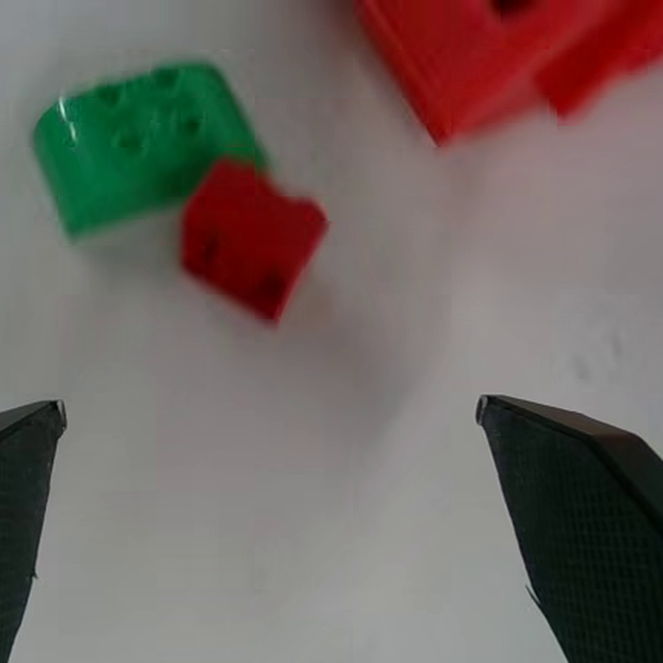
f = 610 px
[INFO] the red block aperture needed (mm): 33
